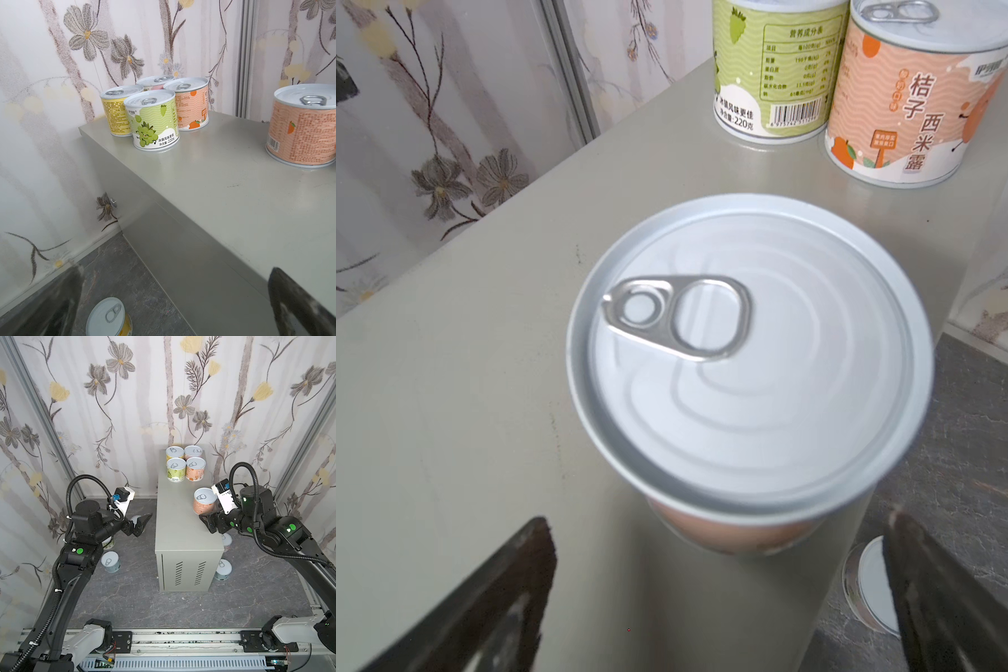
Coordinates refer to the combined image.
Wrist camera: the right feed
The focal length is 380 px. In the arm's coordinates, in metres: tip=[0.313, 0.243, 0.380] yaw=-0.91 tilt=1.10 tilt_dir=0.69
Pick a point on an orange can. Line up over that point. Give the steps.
Orange can: pixel (746, 361)
Going straight down, the gripper lands at: (712, 539)
Gap right in the image ~ 0.010 m
Gap up in the image ~ 0.029 m
Image right, in the arm's axes = (cos(yaw), sin(yaw)) = (cos(-0.91), sin(-0.91)) = (0.614, -0.790)
Image up, in the arm's axes = (-sin(yaw), cos(yaw)) = (0.790, 0.614)
Move = gap right * image right + gap up * image up = 0.010 * (0.614, -0.790) + 0.029 * (0.790, 0.614) = (0.029, 0.010) m
New position = tip + move = (0.313, 0.243) + (0.029, 0.010) = (0.342, 0.253) m
Length of the move = sqrt(0.029**2 + 0.010**2) = 0.031 m
Lined up before the move (within 0.02 m)? 0.031 >= 0.02, so no
